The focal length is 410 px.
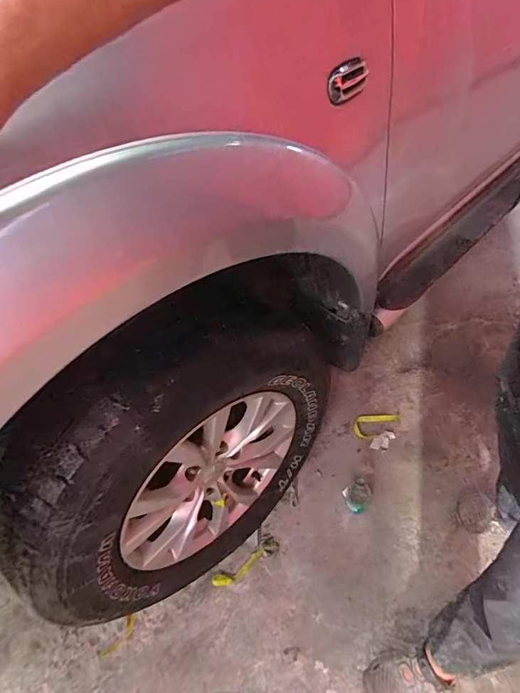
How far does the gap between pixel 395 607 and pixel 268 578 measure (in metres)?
0.345

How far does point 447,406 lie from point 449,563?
1.784ft

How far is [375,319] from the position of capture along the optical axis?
43.99 inches

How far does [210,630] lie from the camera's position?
99.7cm

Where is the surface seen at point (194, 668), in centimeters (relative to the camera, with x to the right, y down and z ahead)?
(-15.8, 80.0, 95.0)

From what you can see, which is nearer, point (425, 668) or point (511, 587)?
point (511, 587)

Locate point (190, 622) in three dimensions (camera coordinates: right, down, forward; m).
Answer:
(-0.176, 0.728, 1.020)

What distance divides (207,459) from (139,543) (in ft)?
0.662

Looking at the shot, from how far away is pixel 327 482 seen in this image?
122.5 cm

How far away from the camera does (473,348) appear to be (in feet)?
4.932

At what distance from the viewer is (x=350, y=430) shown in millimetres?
1323

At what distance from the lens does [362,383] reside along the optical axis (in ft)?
4.799

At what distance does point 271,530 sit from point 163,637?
379mm

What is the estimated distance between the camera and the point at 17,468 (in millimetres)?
611

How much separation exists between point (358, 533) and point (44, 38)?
1.185 meters

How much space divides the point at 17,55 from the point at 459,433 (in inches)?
53.90

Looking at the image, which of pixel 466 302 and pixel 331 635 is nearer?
pixel 331 635

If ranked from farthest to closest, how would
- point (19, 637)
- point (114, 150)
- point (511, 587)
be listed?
point (19, 637), point (511, 587), point (114, 150)

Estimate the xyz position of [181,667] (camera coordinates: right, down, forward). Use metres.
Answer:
(-0.191, 0.801, 0.959)

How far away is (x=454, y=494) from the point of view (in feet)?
3.697

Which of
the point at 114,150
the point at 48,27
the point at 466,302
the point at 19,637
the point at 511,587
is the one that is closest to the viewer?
the point at 48,27

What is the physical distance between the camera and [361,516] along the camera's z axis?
44.86 inches

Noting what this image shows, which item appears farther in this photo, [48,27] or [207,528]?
[207,528]
